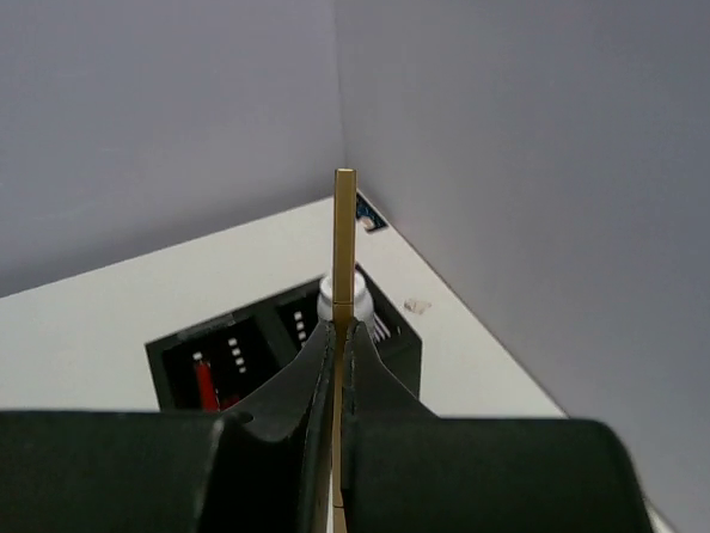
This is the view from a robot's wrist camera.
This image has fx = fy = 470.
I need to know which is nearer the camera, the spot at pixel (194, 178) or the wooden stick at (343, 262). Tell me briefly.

It's the wooden stick at (343, 262).

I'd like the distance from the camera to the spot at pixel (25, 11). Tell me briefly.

Around 496mm.

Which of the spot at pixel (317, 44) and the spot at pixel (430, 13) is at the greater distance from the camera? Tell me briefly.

Looks like the spot at pixel (317, 44).

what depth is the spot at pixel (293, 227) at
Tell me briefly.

Around 691mm.

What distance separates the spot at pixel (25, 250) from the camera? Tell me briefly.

Somewhere near 628mm.

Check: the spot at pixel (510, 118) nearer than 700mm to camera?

yes

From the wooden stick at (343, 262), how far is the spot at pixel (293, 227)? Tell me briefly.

They're about 543mm apart.

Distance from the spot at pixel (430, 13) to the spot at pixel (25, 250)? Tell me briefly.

Approximately 586mm.

